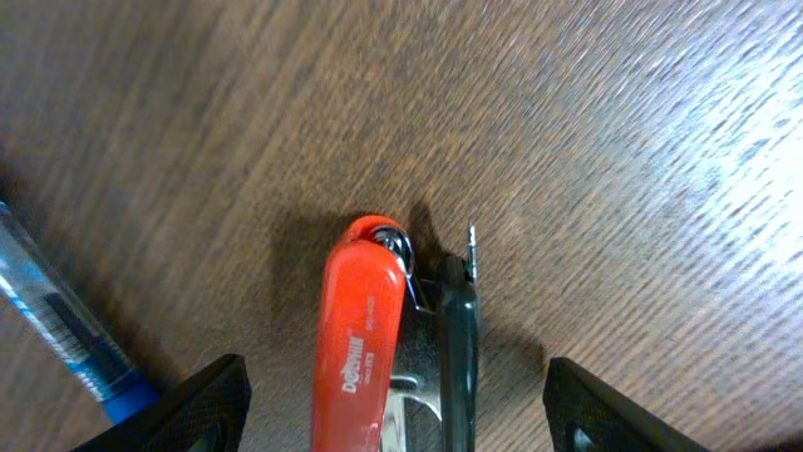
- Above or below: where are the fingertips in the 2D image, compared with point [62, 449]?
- above
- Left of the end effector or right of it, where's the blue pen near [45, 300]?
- left
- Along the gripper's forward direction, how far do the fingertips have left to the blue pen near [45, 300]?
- 1.0 centimeters
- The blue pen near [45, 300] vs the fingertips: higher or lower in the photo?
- higher
